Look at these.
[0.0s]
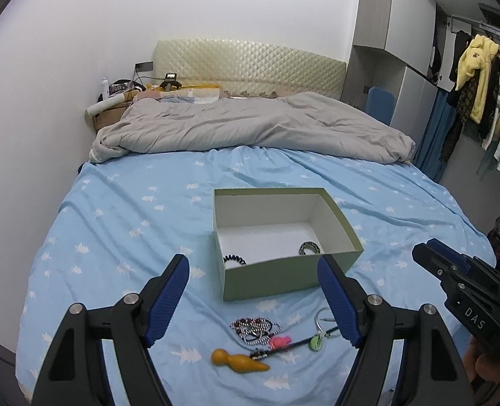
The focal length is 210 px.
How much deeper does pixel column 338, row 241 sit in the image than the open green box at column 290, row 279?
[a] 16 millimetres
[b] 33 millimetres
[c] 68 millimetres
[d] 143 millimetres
[c] 68 millimetres
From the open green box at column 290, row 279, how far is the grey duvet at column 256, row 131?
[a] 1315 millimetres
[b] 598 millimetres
[b] 598 millimetres
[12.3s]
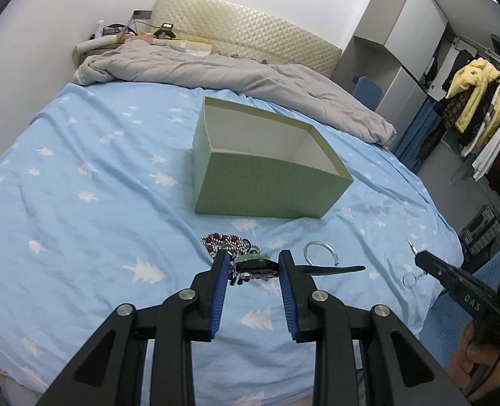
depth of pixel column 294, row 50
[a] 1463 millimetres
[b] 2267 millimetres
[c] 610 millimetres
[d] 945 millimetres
[a] 1463 millimetres
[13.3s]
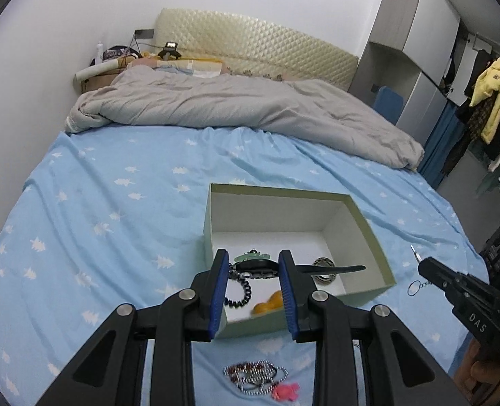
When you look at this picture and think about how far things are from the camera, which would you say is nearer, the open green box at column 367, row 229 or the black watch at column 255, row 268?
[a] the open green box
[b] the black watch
[b] the black watch
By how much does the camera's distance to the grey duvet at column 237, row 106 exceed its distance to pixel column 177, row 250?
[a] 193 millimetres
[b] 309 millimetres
[b] 309 millimetres
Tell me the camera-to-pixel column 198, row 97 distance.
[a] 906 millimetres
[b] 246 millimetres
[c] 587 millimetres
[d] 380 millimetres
[c] 587 millimetres
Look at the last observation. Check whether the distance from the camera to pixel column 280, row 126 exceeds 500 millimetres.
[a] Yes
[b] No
[a] Yes
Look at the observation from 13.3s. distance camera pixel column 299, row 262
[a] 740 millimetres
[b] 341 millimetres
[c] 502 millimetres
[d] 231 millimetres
[b] 341 millimetres
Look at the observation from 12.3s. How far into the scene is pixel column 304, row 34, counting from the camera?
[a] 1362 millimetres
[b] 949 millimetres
[a] 1362 millimetres
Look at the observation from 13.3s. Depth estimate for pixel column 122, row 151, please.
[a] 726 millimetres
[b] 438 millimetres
[b] 438 millimetres
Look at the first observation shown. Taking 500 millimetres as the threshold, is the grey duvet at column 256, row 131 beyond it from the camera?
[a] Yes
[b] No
[a] Yes
